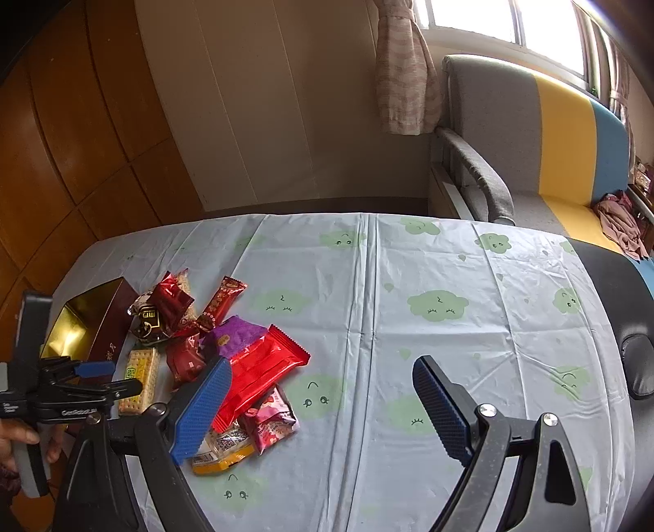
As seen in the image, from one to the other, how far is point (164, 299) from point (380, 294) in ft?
0.895

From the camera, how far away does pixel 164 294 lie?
0.286 metres

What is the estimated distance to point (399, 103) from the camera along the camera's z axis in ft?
2.332

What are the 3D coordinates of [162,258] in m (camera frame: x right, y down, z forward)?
(-0.313, -0.054, 0.423)

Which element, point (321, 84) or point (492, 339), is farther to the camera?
point (321, 84)

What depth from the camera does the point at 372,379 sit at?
0.219m

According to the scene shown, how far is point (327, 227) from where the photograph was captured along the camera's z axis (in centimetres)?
38.5

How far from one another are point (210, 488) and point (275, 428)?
0.309 feet

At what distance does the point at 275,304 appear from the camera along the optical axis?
0.975 feet

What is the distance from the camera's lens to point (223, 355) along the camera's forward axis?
22.3 centimetres

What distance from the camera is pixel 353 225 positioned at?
0.378 meters

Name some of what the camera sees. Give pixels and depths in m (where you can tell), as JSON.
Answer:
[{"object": "large red packet", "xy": [257, 370], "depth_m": 0.216}, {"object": "yellow-ended packet", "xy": [220, 446], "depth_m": 0.166}, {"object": "black chair", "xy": [621, 310]}, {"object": "pink packet", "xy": [271, 423], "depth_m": 0.184}]

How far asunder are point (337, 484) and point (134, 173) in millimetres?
1436

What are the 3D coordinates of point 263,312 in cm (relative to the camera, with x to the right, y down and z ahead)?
(-6.8, 3.2, 29.1)

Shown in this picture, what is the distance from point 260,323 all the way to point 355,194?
3.845 feet

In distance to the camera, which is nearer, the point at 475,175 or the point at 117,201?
the point at 475,175

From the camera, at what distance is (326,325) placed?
0.267 m

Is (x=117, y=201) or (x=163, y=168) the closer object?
(x=117, y=201)
